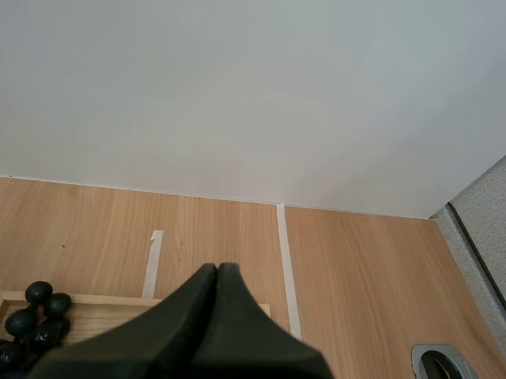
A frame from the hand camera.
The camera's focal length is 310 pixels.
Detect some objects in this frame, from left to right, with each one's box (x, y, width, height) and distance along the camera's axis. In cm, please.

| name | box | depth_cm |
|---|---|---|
| dark grape bunch | [0, 281, 72, 98] | 25.3 |
| wooden tray | [0, 291, 270, 53] | 29.8 |
| white tape strip | [142, 231, 22, 67] | 34.4 |
| white tape strip | [277, 205, 24, 135] | 36.6 |

